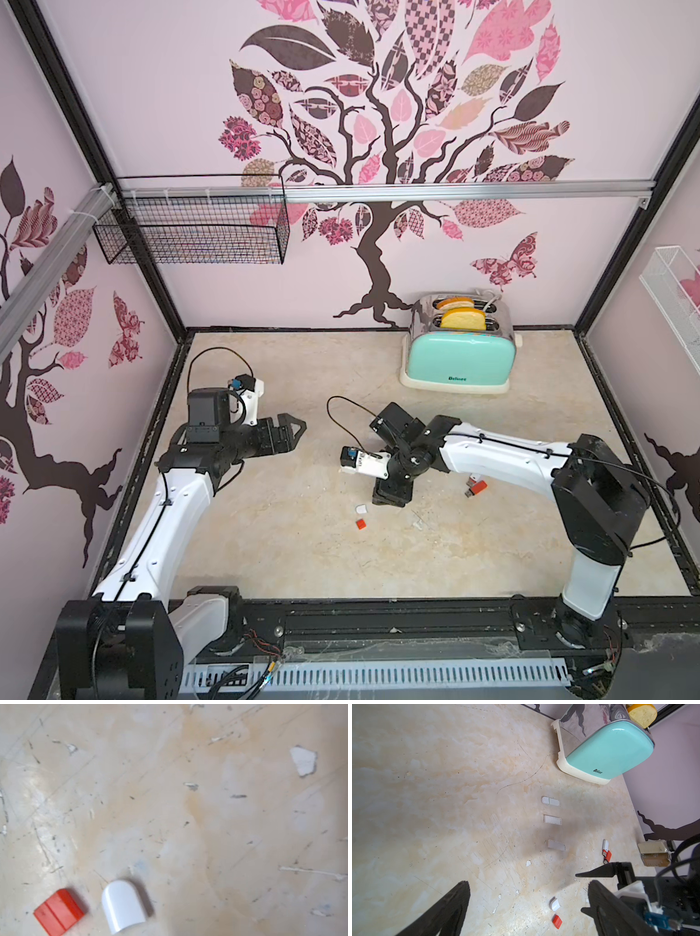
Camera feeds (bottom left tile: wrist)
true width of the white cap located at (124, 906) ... 1.8 cm.
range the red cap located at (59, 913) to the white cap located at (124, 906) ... 3.0 cm.
